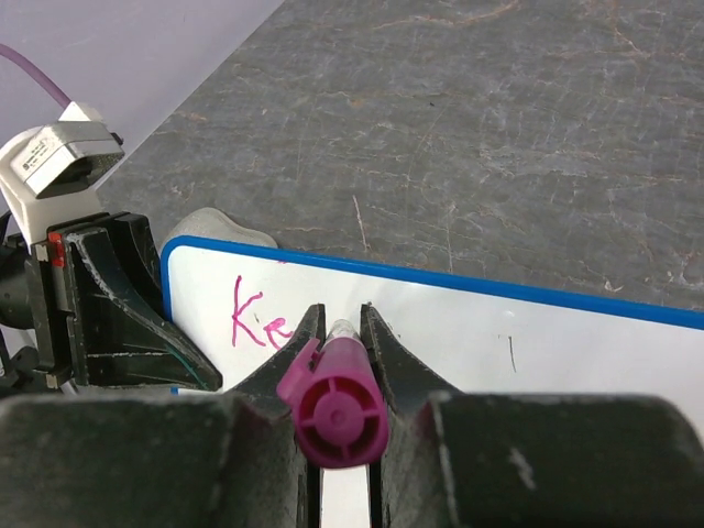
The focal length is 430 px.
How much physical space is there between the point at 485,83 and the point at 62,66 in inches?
21.15

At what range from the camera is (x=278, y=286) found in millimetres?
239

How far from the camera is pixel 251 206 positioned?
0.482 m

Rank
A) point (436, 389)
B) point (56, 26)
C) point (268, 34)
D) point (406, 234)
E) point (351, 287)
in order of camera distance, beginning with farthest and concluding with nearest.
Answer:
point (268, 34)
point (56, 26)
point (406, 234)
point (351, 287)
point (436, 389)

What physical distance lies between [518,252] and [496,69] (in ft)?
0.729

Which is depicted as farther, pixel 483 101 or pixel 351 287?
pixel 483 101

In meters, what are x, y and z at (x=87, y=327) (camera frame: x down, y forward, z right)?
(0.037, 0.253, -0.156)

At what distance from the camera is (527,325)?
19.3 centimetres

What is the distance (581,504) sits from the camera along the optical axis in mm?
30

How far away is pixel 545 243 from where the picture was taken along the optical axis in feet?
1.170

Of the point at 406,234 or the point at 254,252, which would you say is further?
the point at 406,234

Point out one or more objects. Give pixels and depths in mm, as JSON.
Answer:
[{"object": "magenta marker", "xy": [333, 409], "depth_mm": 72}]

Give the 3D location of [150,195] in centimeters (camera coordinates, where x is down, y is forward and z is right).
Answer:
(-8.9, 54.8, -25.6)

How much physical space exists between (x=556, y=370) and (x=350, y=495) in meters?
0.143

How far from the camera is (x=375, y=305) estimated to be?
0.721ft

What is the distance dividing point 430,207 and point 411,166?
55 mm

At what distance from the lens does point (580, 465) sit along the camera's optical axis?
31 millimetres

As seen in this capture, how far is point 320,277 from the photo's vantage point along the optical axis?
225 millimetres
